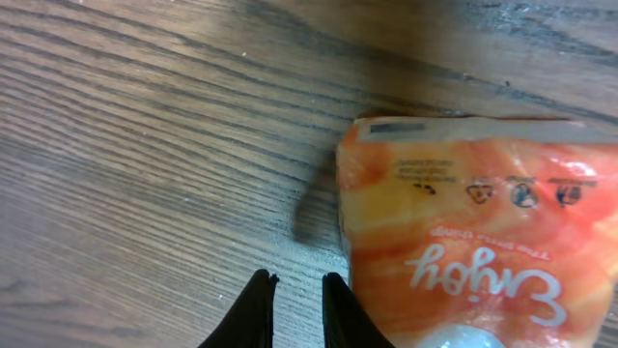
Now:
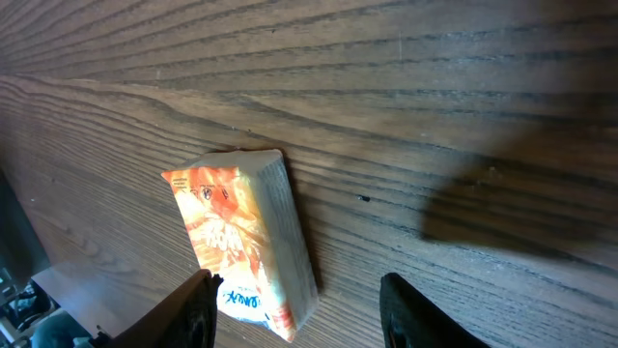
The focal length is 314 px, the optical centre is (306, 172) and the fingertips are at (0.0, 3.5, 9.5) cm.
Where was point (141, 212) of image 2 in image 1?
[127, 210]
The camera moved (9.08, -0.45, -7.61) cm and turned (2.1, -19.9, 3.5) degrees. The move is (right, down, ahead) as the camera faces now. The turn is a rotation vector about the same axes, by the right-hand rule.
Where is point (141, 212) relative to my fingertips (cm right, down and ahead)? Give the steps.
In image 1: (127, 210)
Lens distortion: small
Corrected for the turn = (127, 210) rotated by (-2.1, 19.9, -3.5) degrees = (254, 223)
Shift in x = 254 - 141 = 113 px
Pixels from centre = 254 - 306 = -52 px
Depth = (focal length * move right - pixels from centre * move ahead) / shift = (314 * 9.08 - (-52) * (-7.61)) / 113 = (2851.12 - 395.72) / 113 = 2455.4 / 113 = 21.7 cm
Right of the camera = (x - centre x) * depth / focal length = (141 - 306) * 21.7 / 314 = -11.4 cm
Down from the camera = (y - centre y) * depth / focal length = (212 - 172) * 21.7 / 314 = 2.8 cm
Offset = (right, down, depth) - fingertips = (-11.4, 2.8, 21.7) - (0.0, 3.5, 9.5) = (-11.4, -0.7, 12.2) cm
Between the fingers? no
